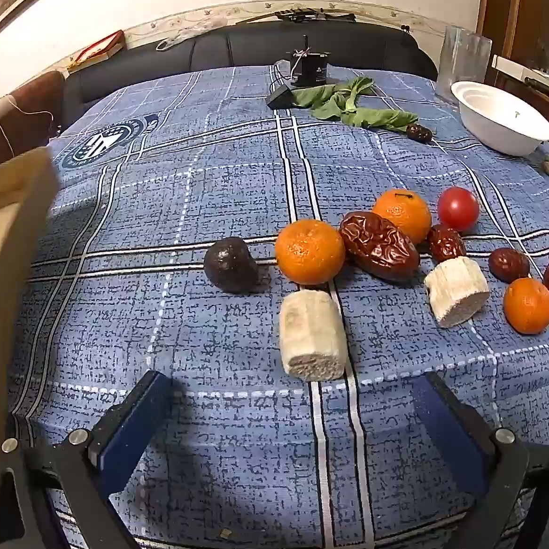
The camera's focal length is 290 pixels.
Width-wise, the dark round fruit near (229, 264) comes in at 0.9 inches.
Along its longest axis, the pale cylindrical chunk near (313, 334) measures 1.4 inches.
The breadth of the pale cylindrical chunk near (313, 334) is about 0.9 inches.
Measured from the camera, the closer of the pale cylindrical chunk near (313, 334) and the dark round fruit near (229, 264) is the pale cylindrical chunk.
